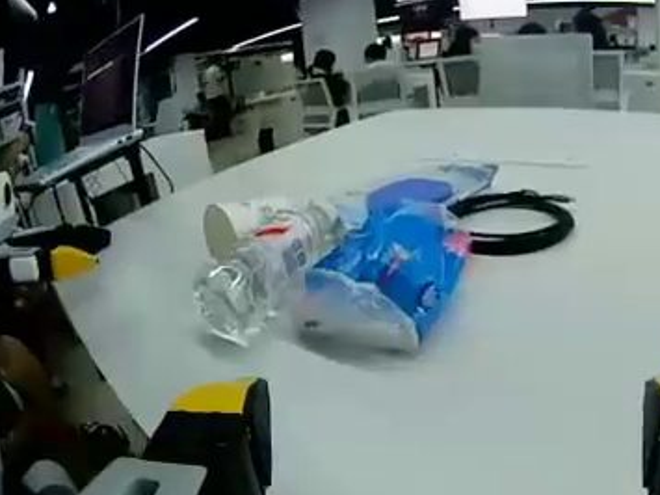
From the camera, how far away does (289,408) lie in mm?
224

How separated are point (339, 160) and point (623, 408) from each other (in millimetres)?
676

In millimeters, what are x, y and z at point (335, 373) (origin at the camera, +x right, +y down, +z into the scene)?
(0, 80, 244)

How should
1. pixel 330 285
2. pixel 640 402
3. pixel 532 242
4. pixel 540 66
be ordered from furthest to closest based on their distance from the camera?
1. pixel 540 66
2. pixel 532 242
3. pixel 330 285
4. pixel 640 402

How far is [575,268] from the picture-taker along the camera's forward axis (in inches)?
10.60

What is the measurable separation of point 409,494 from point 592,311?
0.569ft

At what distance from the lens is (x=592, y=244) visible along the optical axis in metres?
0.292

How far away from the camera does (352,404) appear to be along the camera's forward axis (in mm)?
216

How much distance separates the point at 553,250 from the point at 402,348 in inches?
6.79

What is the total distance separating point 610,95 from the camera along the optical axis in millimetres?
1867

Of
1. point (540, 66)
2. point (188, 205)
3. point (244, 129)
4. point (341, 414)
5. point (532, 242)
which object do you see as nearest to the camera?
point (341, 414)

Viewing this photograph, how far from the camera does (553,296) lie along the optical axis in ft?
0.818

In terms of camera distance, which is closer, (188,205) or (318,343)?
(318,343)

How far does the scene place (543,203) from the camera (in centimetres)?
36.7

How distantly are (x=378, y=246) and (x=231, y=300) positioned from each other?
0.383ft

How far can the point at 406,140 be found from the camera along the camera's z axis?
83.1 centimetres

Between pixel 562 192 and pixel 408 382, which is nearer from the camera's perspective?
pixel 408 382

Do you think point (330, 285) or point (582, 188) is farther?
point (582, 188)

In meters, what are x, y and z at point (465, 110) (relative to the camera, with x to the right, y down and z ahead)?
(0.402, -0.419, 1.095)

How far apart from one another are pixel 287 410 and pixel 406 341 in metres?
0.085

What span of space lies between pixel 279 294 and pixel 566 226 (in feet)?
0.859

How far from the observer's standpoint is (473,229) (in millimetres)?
370

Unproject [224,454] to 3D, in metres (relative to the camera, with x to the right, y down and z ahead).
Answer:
(-0.027, 0.046, 0.079)
